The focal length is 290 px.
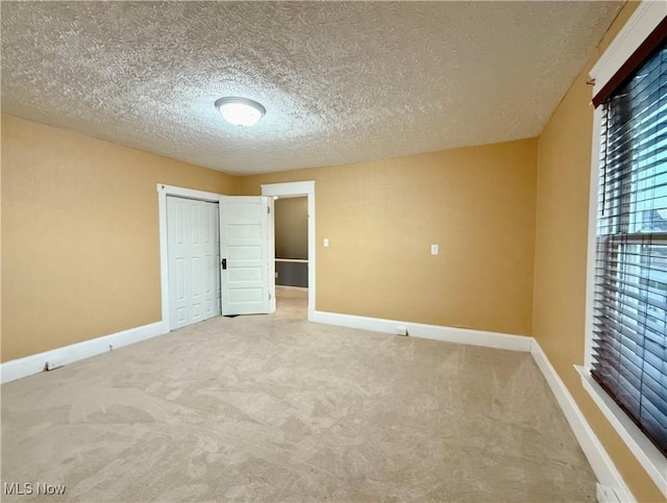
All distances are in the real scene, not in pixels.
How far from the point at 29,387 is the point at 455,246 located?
14.6 ft

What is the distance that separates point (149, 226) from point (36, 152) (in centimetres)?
124

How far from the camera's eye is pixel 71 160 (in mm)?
2988

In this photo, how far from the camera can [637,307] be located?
1.27 m

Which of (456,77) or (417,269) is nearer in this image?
(456,77)

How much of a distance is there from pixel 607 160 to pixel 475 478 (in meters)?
1.86

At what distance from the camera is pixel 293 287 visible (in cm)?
695

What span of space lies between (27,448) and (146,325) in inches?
80.0

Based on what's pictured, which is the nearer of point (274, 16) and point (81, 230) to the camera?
point (274, 16)

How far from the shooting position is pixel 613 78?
141 cm

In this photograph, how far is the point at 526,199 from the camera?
3.20 m

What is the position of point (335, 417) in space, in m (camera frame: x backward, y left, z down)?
(-2.08, -0.01, 1.20)

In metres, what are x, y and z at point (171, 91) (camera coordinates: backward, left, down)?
(-2.10, 1.18, -1.17)

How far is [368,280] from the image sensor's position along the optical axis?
162 inches

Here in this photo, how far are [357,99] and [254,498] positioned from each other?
2632 millimetres

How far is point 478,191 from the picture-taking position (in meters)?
3.42

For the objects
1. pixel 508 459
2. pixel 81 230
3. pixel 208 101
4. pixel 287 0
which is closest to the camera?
pixel 287 0

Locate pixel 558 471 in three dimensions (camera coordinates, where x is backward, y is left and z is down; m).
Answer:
(-1.58, -1.24, 1.21)

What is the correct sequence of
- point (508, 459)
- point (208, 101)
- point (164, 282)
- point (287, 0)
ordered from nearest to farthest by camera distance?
point (287, 0), point (508, 459), point (208, 101), point (164, 282)

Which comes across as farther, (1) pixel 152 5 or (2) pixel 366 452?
(2) pixel 366 452

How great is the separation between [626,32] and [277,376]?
3.17 meters

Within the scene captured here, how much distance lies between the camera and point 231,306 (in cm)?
476

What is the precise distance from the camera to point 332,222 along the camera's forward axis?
435 cm
